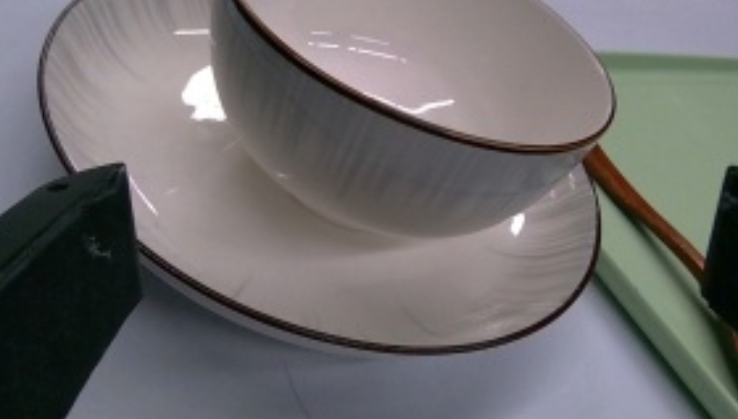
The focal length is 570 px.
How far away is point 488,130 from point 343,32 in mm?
60

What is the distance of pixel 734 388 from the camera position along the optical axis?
0.209 metres

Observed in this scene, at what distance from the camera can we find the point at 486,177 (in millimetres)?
126

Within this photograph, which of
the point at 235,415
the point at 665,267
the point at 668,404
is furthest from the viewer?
the point at 665,267

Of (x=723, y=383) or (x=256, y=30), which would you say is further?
(x=723, y=383)

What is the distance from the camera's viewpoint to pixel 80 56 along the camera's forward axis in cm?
16.6

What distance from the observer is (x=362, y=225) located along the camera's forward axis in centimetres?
14.8

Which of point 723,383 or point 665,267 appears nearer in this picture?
point 723,383

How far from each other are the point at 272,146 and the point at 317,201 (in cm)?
1.9

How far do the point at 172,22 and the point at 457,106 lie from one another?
0.351 feet

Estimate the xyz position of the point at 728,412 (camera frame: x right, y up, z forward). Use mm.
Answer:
(116, -66, 190)

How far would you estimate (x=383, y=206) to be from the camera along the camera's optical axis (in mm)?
136

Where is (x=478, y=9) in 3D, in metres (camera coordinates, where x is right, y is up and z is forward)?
(0.038, 0.071, 0.198)

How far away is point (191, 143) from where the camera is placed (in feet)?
0.616

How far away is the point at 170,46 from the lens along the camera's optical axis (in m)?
0.200

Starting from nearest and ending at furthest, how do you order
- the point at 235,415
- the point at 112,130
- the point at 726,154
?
1. the point at 235,415
2. the point at 112,130
3. the point at 726,154

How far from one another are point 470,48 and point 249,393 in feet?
0.439

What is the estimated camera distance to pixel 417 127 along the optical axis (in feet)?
0.376

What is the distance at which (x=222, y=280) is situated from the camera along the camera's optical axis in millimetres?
156

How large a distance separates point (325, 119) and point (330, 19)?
3.26 inches

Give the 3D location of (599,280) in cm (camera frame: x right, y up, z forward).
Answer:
(9.0, -2.7, 22.5)

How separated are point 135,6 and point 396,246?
0.121 metres

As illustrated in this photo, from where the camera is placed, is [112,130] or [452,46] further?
[452,46]
